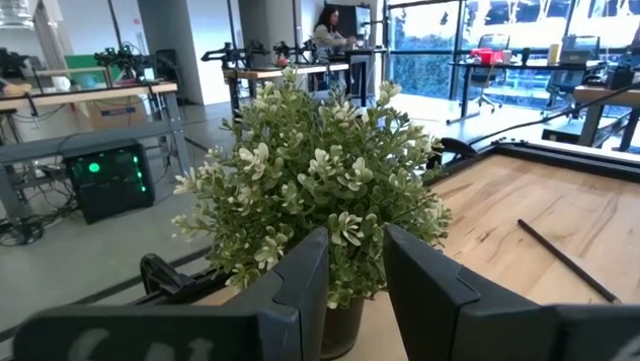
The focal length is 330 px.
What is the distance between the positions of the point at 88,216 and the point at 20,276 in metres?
0.56

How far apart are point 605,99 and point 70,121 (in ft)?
11.86

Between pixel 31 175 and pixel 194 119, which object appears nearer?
pixel 31 175

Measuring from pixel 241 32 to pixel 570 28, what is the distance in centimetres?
386.9

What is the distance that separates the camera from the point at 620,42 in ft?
10.87

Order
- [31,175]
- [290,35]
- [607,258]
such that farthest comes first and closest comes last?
[290,35] → [31,175] → [607,258]

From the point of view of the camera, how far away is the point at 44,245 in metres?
2.06

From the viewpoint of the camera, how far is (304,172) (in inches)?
7.80

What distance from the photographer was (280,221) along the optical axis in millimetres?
198

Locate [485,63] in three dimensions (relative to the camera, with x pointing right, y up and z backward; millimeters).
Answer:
(1849, 1304, -3633)

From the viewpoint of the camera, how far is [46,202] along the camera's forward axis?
8.465 ft

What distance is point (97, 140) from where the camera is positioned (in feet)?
7.49

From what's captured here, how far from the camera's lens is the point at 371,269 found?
0.601ft

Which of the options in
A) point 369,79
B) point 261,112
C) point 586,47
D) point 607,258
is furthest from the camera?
point 369,79

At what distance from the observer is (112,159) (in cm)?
228.3

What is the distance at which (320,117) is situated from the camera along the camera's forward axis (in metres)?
0.21

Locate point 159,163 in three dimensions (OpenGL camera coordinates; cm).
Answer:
(-155.1, 16.0, -318.1)

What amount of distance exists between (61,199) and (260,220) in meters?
3.16

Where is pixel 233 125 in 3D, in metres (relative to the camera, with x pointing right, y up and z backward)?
(-0.060, 0.038, -0.228)

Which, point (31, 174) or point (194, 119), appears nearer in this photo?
point (31, 174)

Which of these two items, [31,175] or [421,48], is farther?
[421,48]

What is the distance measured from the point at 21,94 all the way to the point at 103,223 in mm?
984

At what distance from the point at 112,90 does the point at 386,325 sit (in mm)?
2440
